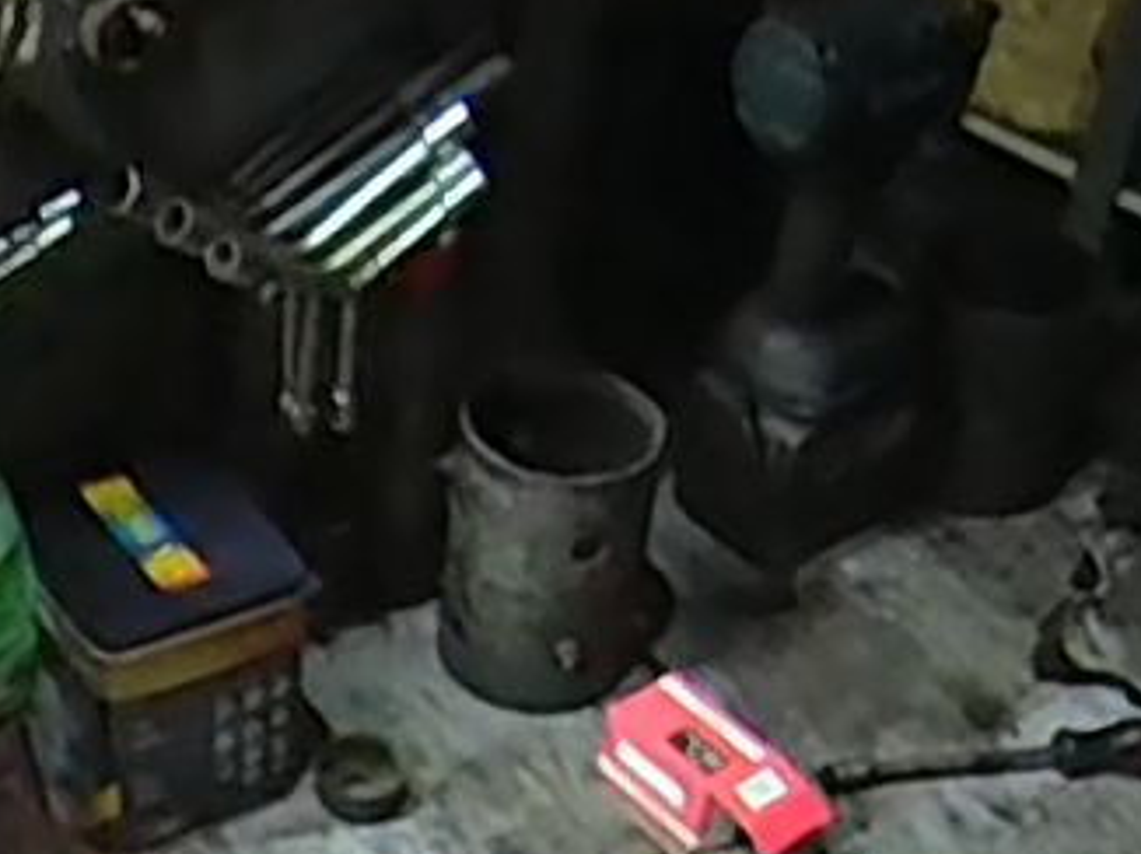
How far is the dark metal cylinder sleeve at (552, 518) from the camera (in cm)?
96.9
